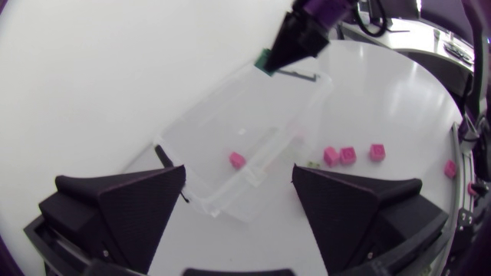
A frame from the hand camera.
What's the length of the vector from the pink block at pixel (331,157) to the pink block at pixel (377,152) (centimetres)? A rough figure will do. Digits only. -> 12
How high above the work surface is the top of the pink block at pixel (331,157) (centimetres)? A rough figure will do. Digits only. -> 3
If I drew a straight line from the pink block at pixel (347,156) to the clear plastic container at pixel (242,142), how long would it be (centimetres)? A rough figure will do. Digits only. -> 26
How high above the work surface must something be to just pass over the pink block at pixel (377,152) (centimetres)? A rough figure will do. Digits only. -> 2
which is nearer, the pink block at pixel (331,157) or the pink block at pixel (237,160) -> pink block at pixel (331,157)
